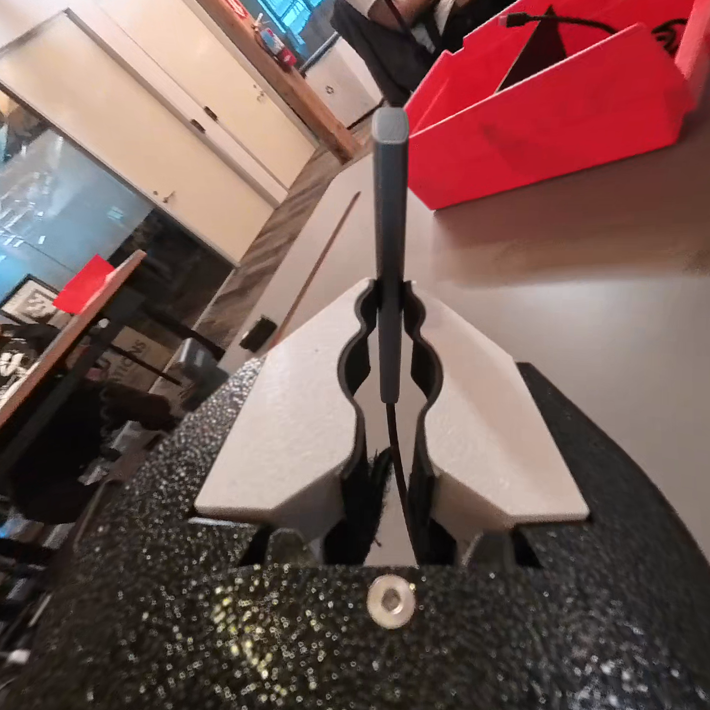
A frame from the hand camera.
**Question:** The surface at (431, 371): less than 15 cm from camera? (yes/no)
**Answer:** yes

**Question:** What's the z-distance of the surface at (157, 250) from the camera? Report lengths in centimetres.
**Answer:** 390.6 cm

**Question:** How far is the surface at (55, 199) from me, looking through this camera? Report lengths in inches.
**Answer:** 134.7 in

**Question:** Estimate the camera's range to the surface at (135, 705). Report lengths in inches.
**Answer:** 1.8 in

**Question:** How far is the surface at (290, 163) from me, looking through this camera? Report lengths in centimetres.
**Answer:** 486.1 cm

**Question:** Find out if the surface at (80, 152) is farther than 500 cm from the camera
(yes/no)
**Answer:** no

